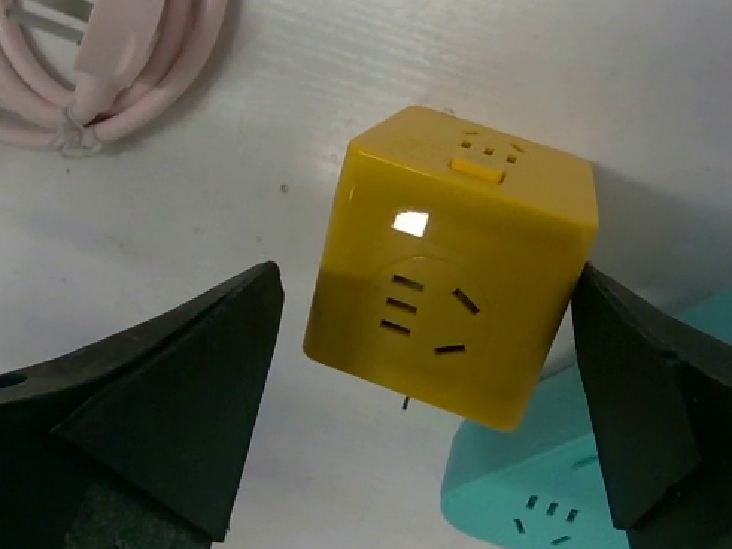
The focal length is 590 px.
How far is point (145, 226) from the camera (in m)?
0.220
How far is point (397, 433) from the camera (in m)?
0.226
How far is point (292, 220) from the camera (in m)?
0.206
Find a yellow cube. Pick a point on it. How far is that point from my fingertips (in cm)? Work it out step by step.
Where the fingertips would meet: at (423, 278), depth ≈ 14.9 cm
Yellow cube: at (464, 224), depth ≈ 12.7 cm
Ahead = object depth - fingertip depth = 12.7 - 14.9 = -2.2 cm
Right of the fingertips ≈ 1.0 cm
Down from the fingertips ≈ -1.4 cm
Distance = √(ahead² + right² + down²) = √((-2.2)² + 1.0² + (-1.4)²) = 2.8 cm
